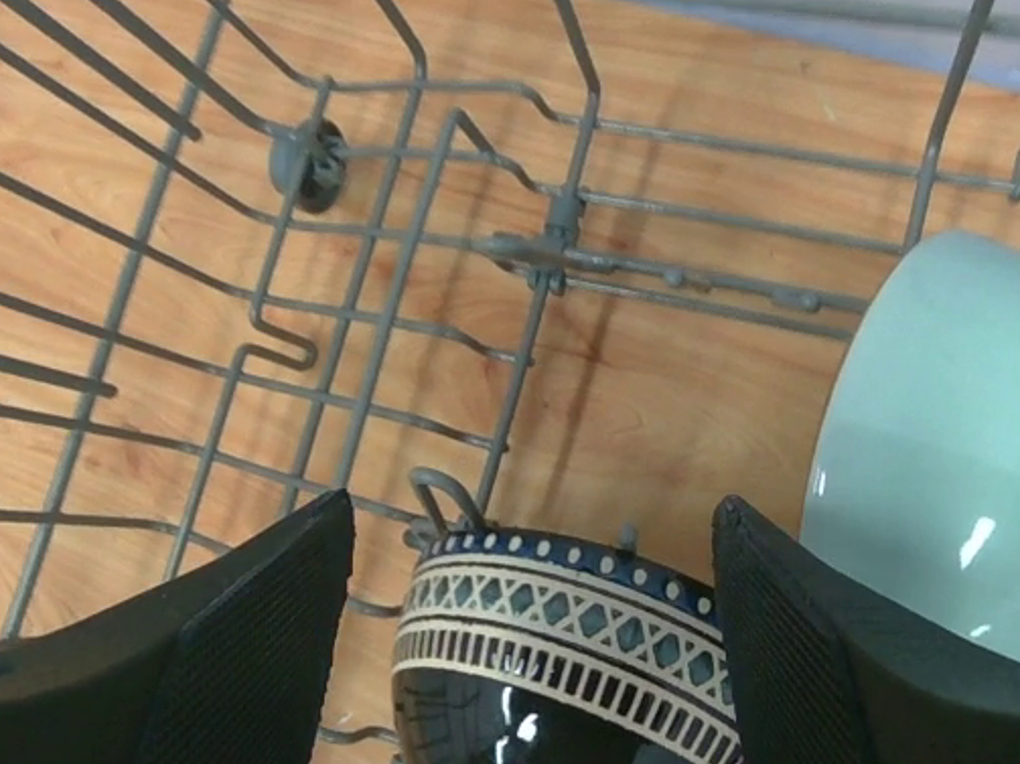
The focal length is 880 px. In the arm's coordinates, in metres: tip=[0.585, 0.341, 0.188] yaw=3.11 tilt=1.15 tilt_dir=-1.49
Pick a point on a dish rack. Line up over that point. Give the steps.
Dish rack: at (307, 155)
Spot straight below the gripper: (588, 537)
Offset right in the picture: about -0.118 m
Offset up in the picture: about 0.147 m
Picture right, in the arm's axes = (cos(yaw), sin(yaw)) = (cos(3.11), sin(3.11)) = (-1.000, 0.032)
Picture up, in the arm's axes = (-sin(yaw), cos(yaw)) = (-0.032, -1.000)
Move = offset right * picture right + offset up * picture up = -0.118 * (-1.000, 0.032) + 0.147 * (-0.032, -1.000) = (0.113, -0.151) m
New position = tip + move = (0.585, 0.341) + (0.113, -0.151) = (0.698, 0.190) m
Distance to move = sqrt(0.113^2 + (-0.151)^2) = 0.189 m
Already lined up (within 0.02 m)? 0.189 >= 0.02, so no
